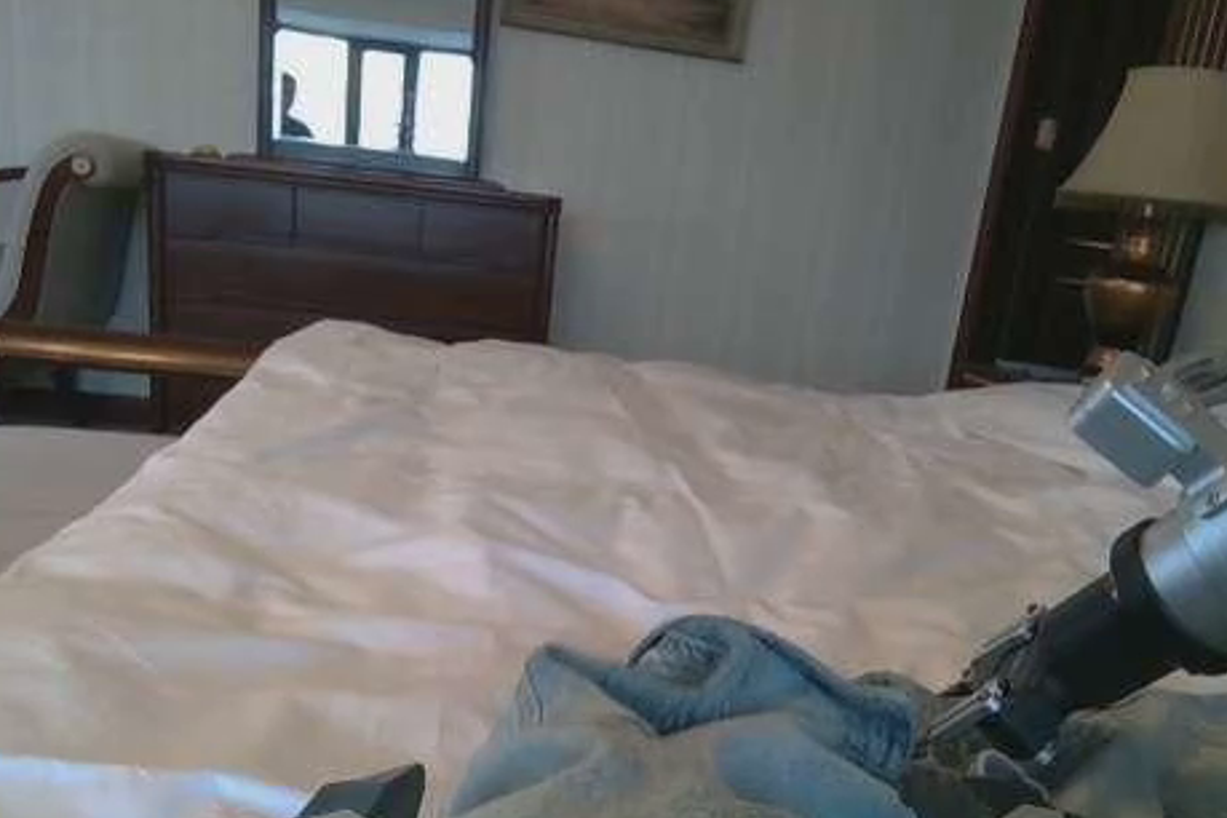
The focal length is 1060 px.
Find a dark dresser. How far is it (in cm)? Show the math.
Position in the image: (265, 249)
Opposite edges: (151, 244), (551, 278)
Apparent span = sqrt((551 - 151)^2 + (278 - 244)^2) = 401 px
Physical span: about 112.2 cm
Depth = focal length * physical span / apparent span = 1060 * 112.2 / 401 = 296.6 cm
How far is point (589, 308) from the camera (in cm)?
364.6
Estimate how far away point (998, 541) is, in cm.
93.8
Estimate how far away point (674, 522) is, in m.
0.835
